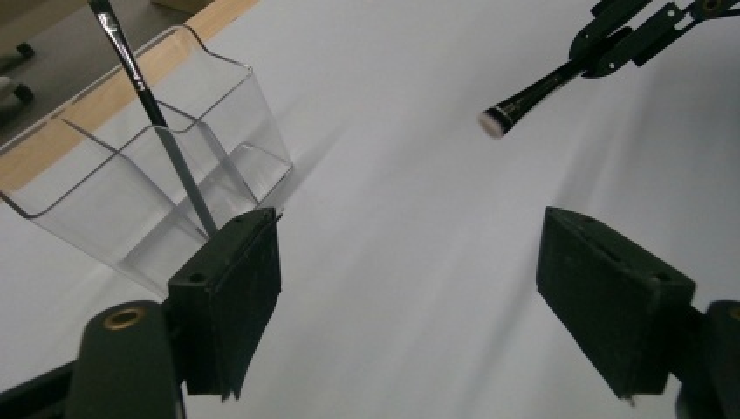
Give the depth of the holder seen at (157, 187) relative to the camera. Report lengths in cm. -> 19.2
the spot at (154, 27) or the spot at (465, 18) nearer to camera -> spot at (465, 18)
which one closer to camera, the spot at (541, 105) or the spot at (377, 61)? -> spot at (541, 105)
For this image, determine the depth of the spot at (611, 262). Report lengths in cm. -> 7.2
Of the spot at (342, 86) and the spot at (140, 175), which has the smaller depth? -> spot at (140, 175)
How long would a straight line from the spot at (541, 105) to the holder seen at (157, 187) be? Report lengths in cm. -> 26.8
Now find how far the spot at (140, 175) is from the spot at (377, 61). Report lengths in cm. -> 23.4
